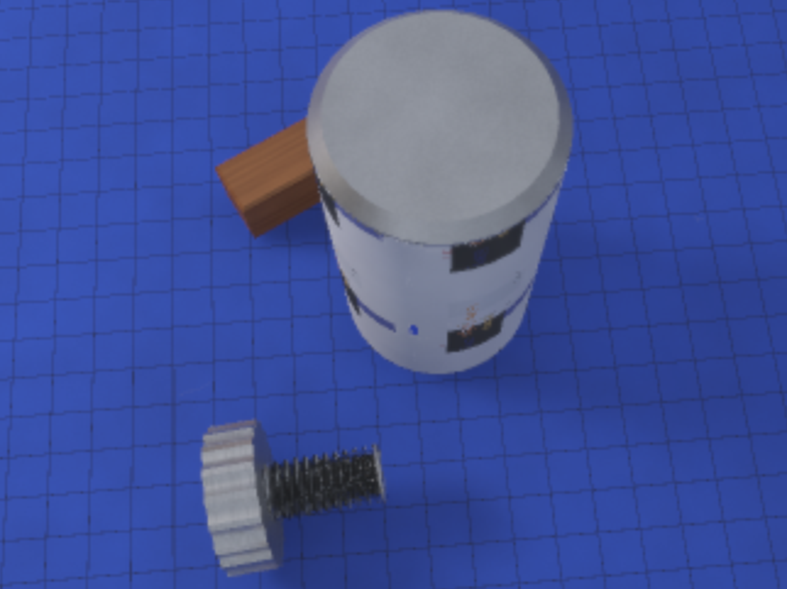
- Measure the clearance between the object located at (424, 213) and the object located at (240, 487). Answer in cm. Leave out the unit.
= 3.2
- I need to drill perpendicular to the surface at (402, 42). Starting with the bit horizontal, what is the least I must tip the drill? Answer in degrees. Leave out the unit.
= 90
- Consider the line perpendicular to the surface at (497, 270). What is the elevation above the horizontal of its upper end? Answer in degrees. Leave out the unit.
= 0
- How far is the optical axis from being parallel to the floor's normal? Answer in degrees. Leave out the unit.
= 21
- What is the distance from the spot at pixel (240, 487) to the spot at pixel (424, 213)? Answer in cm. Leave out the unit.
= 10.7
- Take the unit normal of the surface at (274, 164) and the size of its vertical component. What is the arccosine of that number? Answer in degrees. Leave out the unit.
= 0
